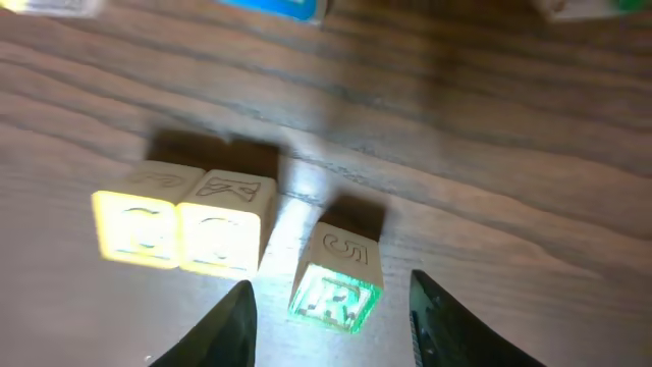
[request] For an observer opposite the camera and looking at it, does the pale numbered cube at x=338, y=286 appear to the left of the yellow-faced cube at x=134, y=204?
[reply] yes
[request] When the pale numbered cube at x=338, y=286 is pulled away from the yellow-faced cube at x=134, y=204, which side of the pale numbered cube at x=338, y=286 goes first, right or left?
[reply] right
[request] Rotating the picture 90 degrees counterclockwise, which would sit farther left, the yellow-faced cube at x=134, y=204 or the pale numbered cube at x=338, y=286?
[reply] the yellow-faced cube
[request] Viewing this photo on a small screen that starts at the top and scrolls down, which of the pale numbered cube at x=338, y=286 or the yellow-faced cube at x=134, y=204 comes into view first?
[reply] the yellow-faced cube
